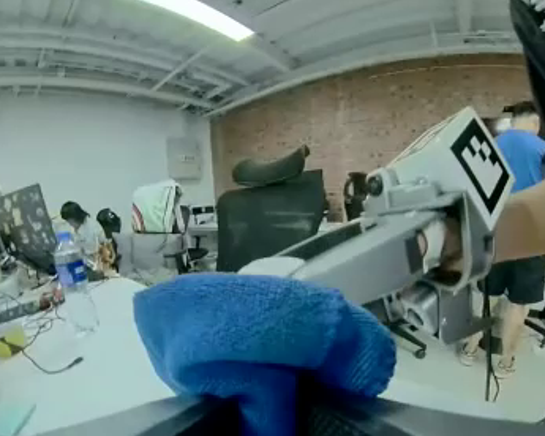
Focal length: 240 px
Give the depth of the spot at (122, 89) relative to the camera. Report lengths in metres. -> It's 2.74 metres away.
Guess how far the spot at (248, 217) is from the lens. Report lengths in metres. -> It's about 0.99 metres away.
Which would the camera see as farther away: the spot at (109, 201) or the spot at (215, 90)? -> The spot at (215, 90) is the farther one.
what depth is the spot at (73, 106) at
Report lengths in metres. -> Around 2.49 metres.
